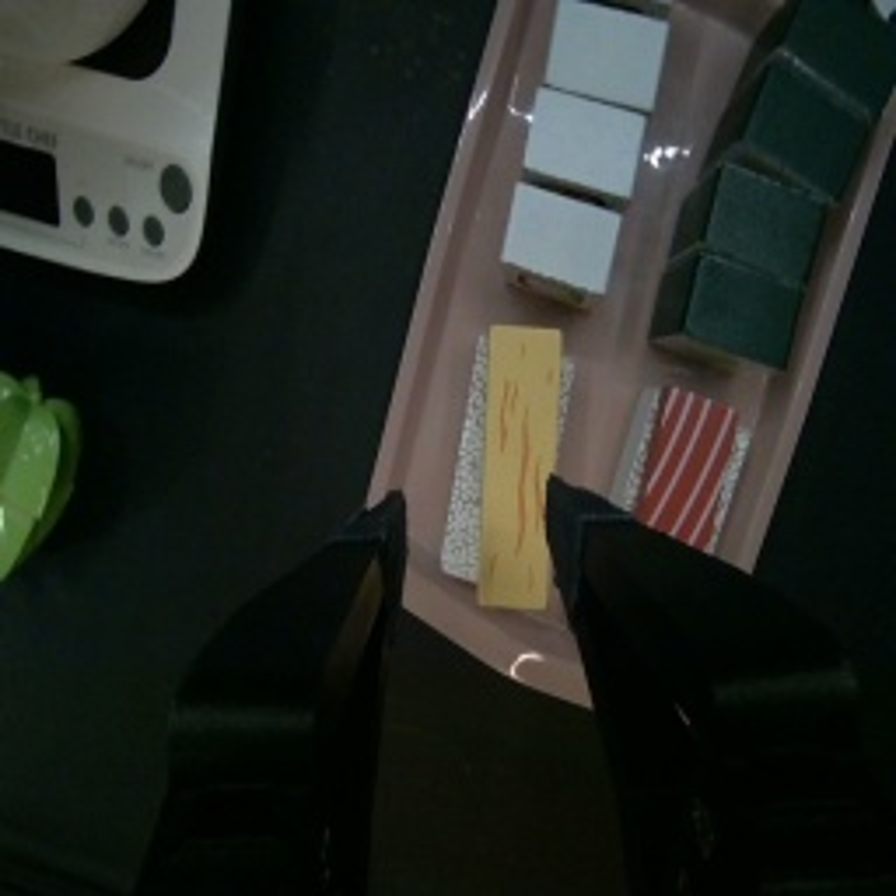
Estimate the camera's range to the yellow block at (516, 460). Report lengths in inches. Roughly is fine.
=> 8 inches
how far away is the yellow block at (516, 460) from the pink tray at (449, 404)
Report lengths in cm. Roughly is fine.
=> 4 centimetres
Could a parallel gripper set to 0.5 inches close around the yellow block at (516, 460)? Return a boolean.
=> false
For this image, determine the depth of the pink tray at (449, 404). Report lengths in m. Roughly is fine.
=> 0.23 metres
